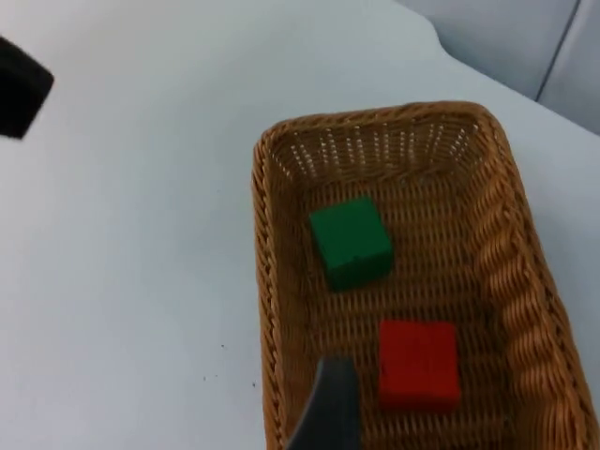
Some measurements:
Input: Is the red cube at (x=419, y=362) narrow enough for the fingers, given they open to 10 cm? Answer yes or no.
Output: yes
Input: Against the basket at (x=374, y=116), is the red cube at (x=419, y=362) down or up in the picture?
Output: down
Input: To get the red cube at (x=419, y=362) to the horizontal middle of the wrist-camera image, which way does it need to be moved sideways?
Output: left
